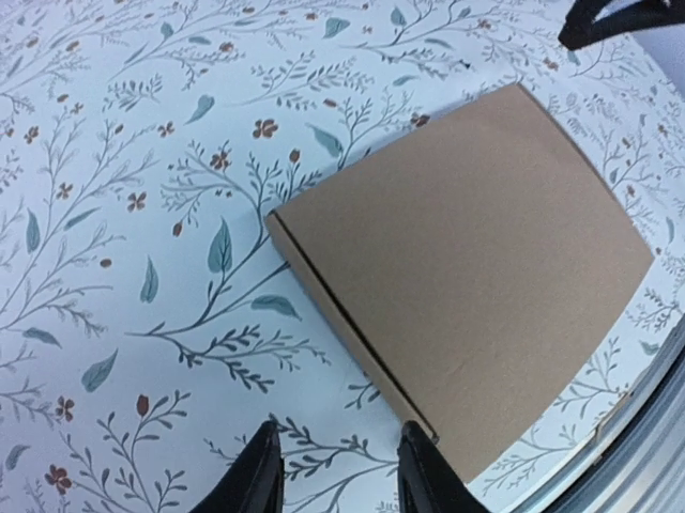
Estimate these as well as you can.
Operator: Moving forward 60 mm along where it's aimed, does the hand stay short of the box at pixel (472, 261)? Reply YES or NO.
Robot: YES
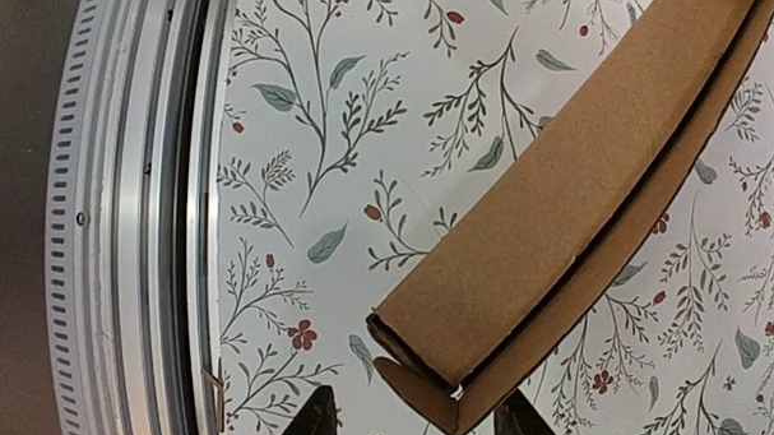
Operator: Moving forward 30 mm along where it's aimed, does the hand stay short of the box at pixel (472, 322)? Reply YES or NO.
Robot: NO
